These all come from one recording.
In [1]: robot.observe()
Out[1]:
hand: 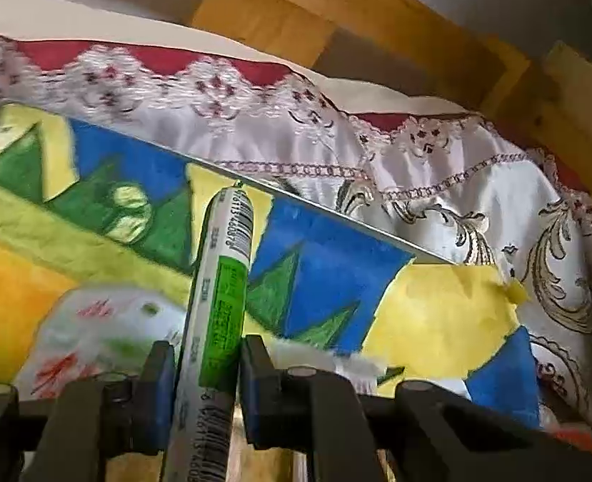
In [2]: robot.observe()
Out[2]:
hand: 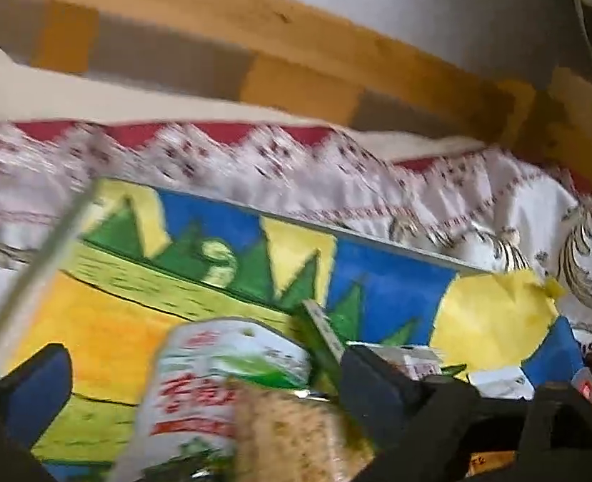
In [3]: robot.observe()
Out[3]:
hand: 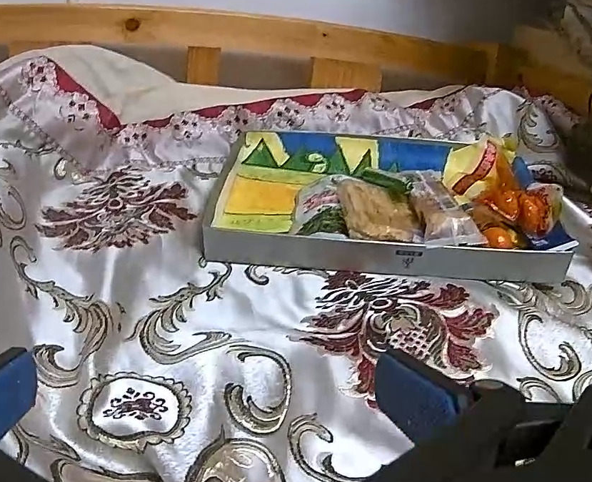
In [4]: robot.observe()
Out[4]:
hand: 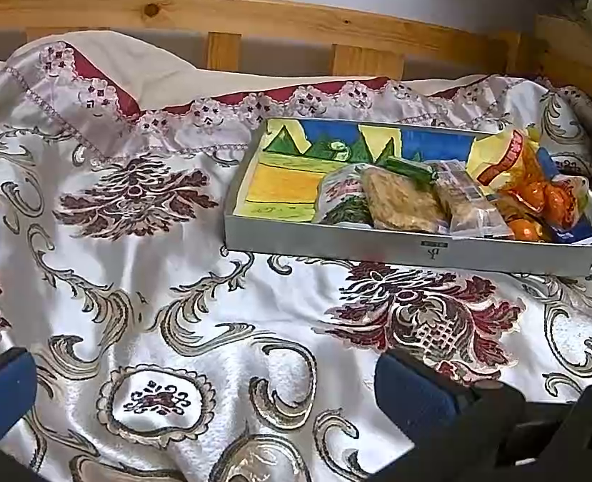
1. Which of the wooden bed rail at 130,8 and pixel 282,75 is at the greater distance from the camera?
pixel 282,75
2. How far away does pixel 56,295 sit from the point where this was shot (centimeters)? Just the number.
34.9
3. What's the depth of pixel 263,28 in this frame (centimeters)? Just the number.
72.4
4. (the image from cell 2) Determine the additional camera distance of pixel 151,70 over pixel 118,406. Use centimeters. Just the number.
18.4
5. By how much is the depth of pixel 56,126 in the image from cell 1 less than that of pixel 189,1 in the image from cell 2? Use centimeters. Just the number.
13.0
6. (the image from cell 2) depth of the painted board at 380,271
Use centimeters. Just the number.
38.0
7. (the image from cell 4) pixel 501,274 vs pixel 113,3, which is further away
pixel 113,3
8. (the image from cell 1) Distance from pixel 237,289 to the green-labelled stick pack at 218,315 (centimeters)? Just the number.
1.3
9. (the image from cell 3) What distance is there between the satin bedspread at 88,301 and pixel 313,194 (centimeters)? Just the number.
28.0
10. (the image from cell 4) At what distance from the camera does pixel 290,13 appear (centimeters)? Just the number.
72.5
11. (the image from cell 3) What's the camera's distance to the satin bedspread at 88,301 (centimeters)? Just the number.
37.2
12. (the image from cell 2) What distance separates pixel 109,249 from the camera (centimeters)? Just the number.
33.4
